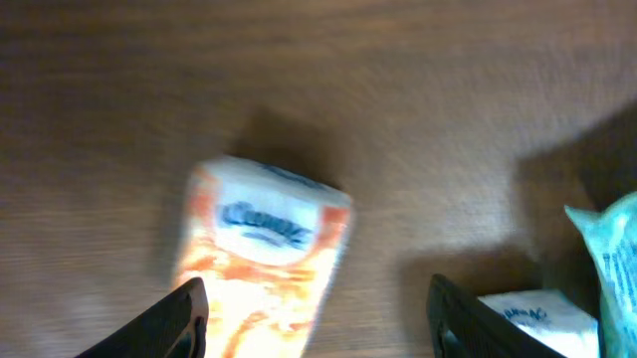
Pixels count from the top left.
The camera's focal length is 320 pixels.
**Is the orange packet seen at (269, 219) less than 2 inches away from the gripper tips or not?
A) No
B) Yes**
B

